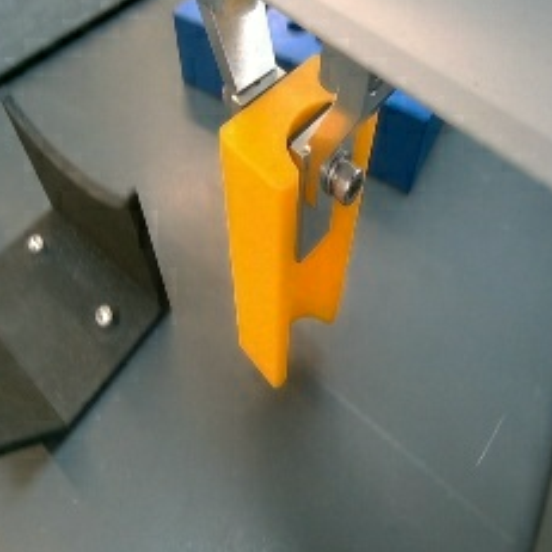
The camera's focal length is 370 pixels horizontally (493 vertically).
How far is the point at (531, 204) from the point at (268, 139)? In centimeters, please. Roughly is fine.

About 24 cm apart.

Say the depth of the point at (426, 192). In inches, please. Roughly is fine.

Estimated at 11 in.

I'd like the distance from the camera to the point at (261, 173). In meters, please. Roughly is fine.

The camera is 0.12 m from the point at (261, 173).

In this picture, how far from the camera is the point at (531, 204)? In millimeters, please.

Estimated at 277 mm.

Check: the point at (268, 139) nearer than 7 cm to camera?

No

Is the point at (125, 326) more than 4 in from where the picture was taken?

Yes

